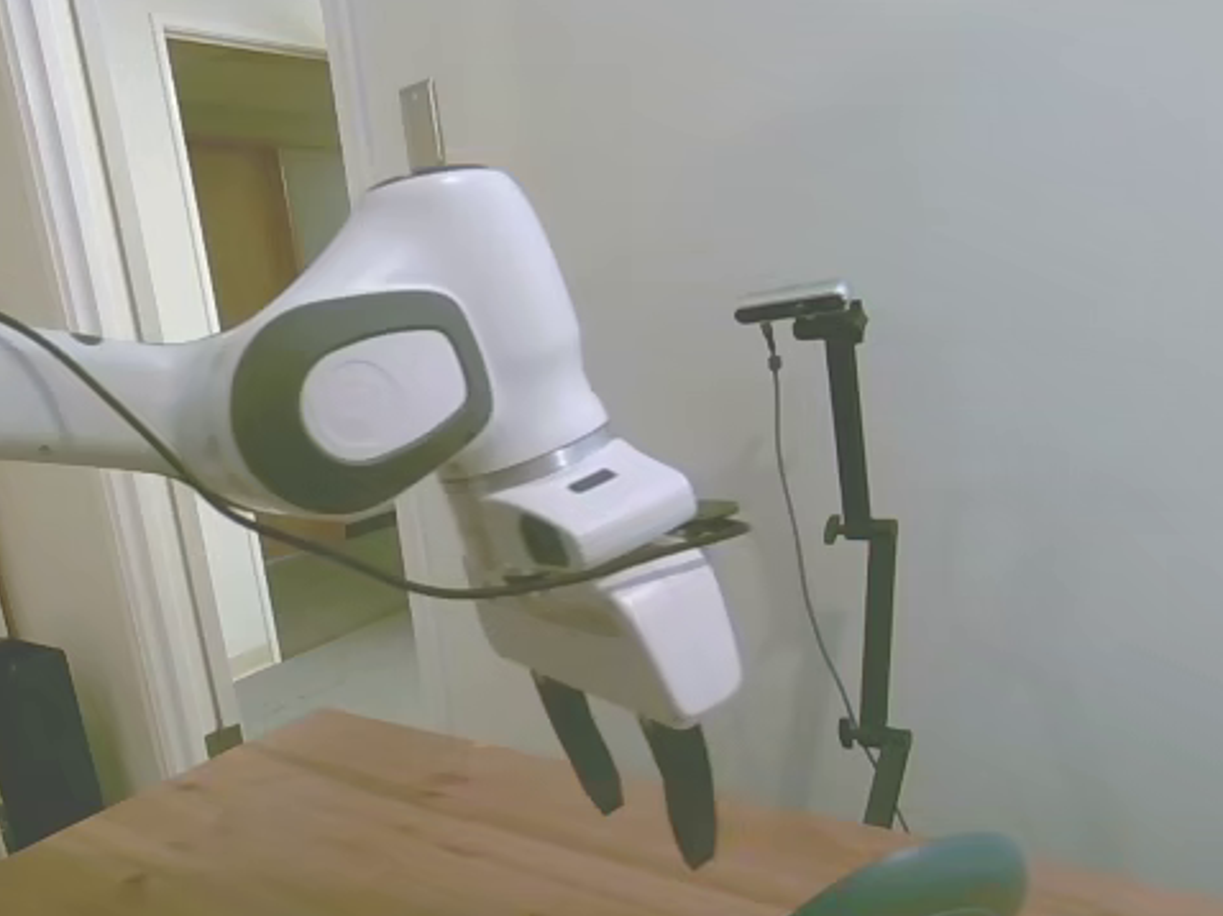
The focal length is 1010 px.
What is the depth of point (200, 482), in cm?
50.6
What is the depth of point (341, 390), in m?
0.399
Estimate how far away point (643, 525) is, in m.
0.425
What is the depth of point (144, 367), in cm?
48.7
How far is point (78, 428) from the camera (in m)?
0.471
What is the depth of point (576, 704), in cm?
57.1
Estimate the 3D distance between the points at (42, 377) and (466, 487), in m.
0.200
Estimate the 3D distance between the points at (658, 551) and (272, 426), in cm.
16.9
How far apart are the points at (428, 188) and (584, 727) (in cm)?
30.1
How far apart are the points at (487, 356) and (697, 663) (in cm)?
16.0
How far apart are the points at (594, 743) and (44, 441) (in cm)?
33.0
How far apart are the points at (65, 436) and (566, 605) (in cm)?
24.9
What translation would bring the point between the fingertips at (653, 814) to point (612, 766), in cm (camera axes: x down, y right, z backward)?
-2.1, -1.8, -3.4
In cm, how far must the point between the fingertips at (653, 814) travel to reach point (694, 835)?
5.0
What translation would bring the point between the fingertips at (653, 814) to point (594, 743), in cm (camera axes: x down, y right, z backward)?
-3.5, -2.9, -2.7
